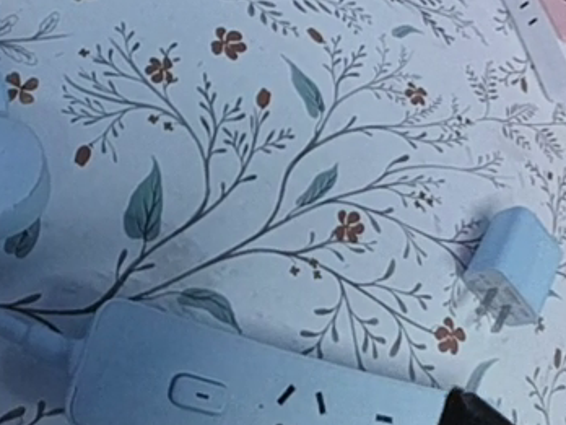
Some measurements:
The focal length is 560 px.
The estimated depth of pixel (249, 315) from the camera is 20.9 centimetres.
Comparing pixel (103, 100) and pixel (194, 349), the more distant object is pixel (103, 100).
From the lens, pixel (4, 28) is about 19.0 centimetres away.
